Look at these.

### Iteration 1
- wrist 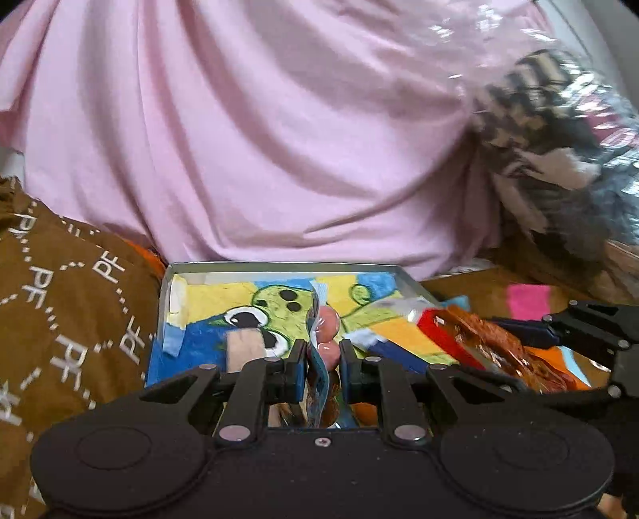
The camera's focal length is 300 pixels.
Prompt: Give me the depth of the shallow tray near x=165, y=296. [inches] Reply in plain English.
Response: From the look of it, the shallow tray near x=165, y=296 is 11.8 inches from the camera.

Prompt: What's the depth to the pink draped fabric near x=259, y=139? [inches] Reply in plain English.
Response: The distance from the camera to the pink draped fabric near x=259, y=139 is 14.2 inches.

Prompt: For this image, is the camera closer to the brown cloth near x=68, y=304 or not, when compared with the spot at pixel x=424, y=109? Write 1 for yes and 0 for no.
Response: 1

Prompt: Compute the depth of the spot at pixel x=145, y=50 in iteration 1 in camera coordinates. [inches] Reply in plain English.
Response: Seen from the camera, the spot at pixel x=145, y=50 in iteration 1 lies at a depth of 10.0 inches.


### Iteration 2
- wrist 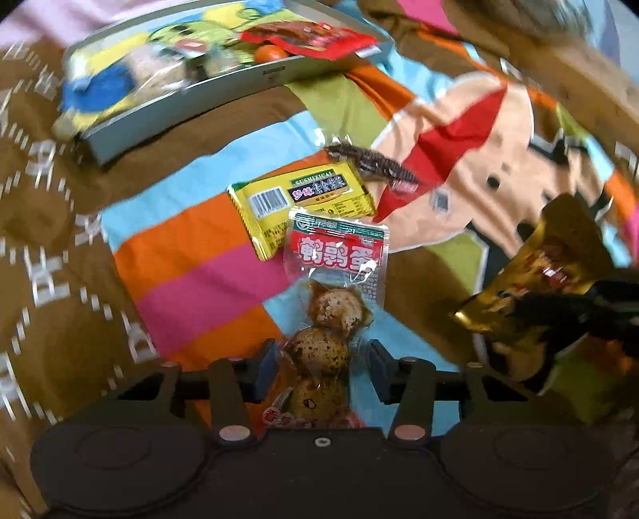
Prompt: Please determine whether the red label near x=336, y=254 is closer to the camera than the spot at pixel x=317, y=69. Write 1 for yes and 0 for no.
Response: 1

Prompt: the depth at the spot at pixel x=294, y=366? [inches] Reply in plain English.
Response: The depth at the spot at pixel x=294, y=366 is 5.4 inches.

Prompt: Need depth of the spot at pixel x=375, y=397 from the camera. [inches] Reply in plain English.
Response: The depth at the spot at pixel x=375, y=397 is 6.1 inches.

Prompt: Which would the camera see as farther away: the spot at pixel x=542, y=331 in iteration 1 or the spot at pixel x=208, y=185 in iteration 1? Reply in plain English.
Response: Between the spot at pixel x=208, y=185 in iteration 1 and the spot at pixel x=542, y=331 in iteration 1, the one that lies farther from the camera is the spot at pixel x=208, y=185 in iteration 1.

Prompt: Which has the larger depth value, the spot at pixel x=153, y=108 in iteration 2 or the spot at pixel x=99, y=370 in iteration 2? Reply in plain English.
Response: Ranking the spot at pixel x=153, y=108 in iteration 2 and the spot at pixel x=99, y=370 in iteration 2 by depth, the farther comes out as the spot at pixel x=153, y=108 in iteration 2.

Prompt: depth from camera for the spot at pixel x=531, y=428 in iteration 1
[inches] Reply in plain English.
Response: The depth at the spot at pixel x=531, y=428 in iteration 1 is 2.0 inches.

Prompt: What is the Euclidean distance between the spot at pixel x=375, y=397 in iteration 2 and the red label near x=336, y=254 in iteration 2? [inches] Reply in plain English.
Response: From the spot at pixel x=375, y=397 in iteration 2 to the red label near x=336, y=254 in iteration 2 it is 3.4 inches.

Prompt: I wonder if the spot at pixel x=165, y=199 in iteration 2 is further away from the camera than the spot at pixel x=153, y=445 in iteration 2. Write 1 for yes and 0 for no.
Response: 1

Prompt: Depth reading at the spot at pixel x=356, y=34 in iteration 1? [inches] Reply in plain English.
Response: The depth at the spot at pixel x=356, y=34 in iteration 1 is 14.5 inches.

